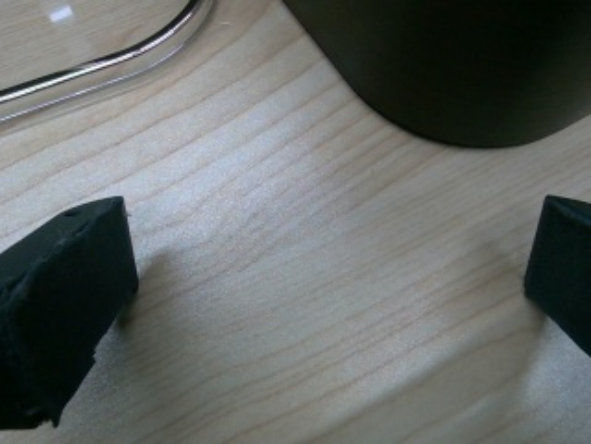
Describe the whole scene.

Two dark gripper fingers sit apart at the left and right edges, above a pale surface with wood grain. A dark object with a rounded base stands at the top right, and a shiny, curved, silvery bar or rim is at the top left. Nothing is held between the fingers.

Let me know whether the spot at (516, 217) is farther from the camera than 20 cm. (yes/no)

No.

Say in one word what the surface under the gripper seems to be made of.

Wood

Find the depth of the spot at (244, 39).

Approx. 13.1 cm.

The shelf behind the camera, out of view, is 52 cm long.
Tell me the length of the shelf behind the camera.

The shelf behind the camera is 52 cm long.

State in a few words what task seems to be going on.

Unclear; the gripper is open and empty

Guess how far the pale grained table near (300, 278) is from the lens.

Approx. 10.3 cm.

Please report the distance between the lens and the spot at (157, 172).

Approx. 11.4 cm.

